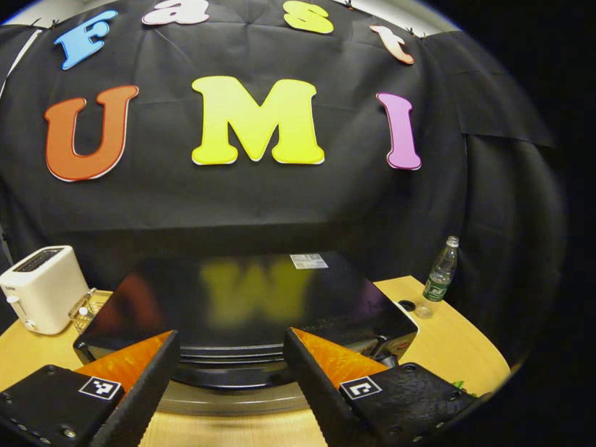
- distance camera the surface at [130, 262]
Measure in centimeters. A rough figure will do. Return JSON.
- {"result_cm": 43}
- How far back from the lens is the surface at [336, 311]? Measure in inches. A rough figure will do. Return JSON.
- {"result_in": 8}
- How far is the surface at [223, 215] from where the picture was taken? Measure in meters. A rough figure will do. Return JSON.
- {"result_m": 0.49}
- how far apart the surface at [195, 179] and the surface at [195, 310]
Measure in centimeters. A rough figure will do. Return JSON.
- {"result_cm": 37}
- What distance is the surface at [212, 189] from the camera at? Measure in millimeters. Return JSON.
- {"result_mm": 473}
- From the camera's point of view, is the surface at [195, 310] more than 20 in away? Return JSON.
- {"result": false}
